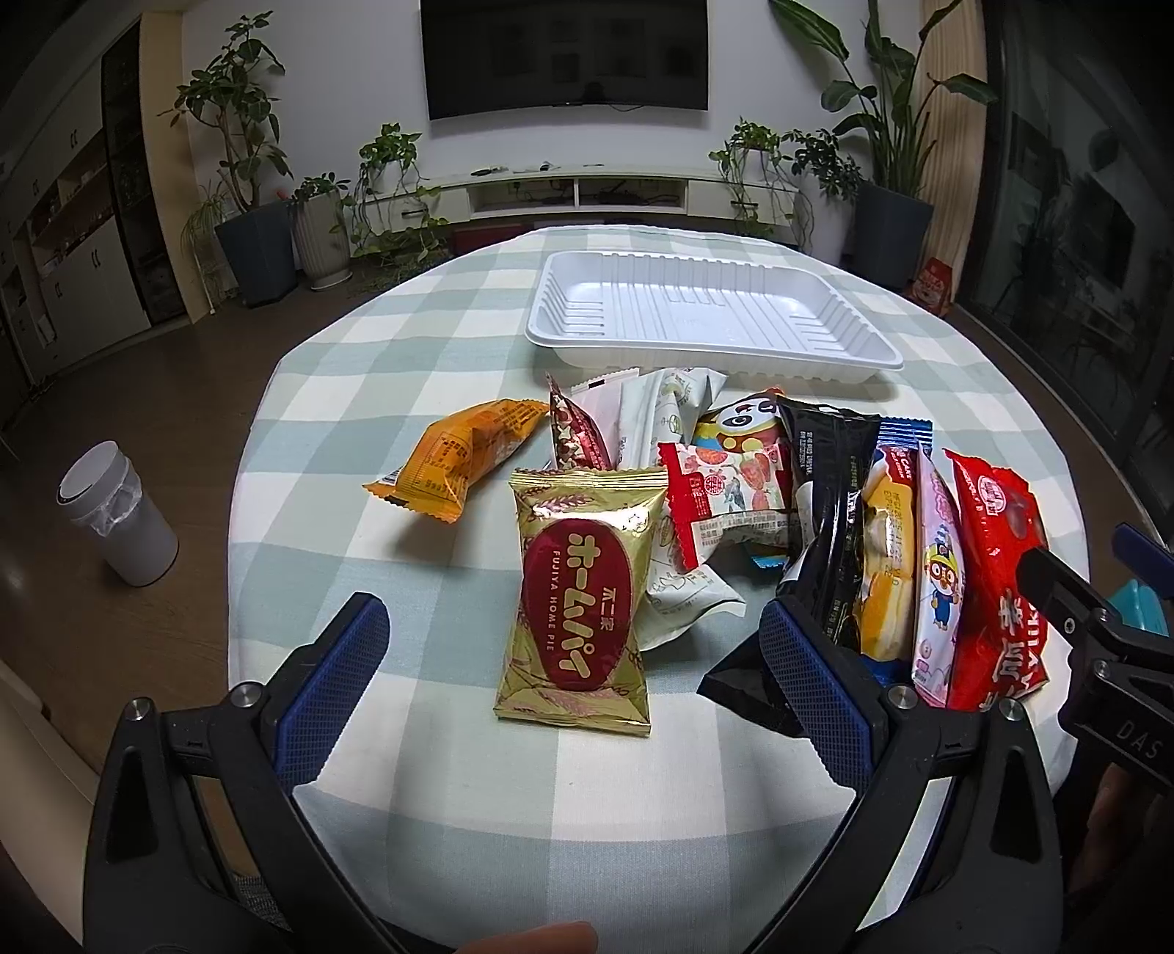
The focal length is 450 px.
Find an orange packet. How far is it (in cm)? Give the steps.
Position in the image: (463, 456)
Opposite edges: (434, 422), (485, 477)
Apparent size = √((485 - 434)² + (477 - 422)²) = 75 px
Actual size ≈ 3.5 cm
Distance = focal length · actual size / apparent size = 450 · 3.5 / 75 = 21.0 cm
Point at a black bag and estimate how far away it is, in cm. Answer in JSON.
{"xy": [837, 514], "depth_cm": 14.2}
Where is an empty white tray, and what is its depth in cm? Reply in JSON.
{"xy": [712, 316], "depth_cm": 36.1}
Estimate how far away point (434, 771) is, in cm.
12.3
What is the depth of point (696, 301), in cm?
38.6
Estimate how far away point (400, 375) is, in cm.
30.6
